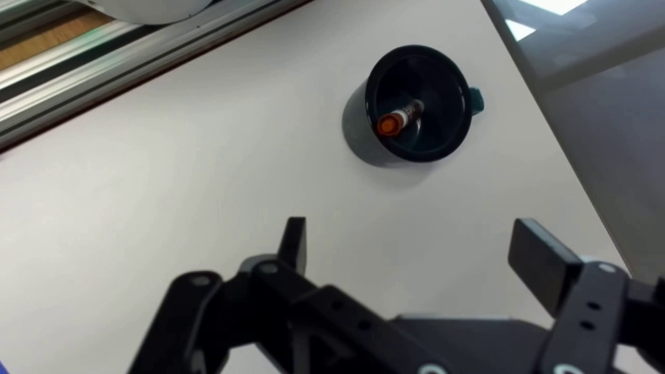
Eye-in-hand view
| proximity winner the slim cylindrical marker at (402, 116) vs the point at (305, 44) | The slim cylindrical marker at (402, 116) |
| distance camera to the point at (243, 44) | 38.8 centimetres |
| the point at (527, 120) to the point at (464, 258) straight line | 18.8 centimetres |
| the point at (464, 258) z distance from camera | 43.6 centimetres |
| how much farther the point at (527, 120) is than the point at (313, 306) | 37.7 centimetres |
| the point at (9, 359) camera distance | 32.2 centimetres |
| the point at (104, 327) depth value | 34.1 centimetres |
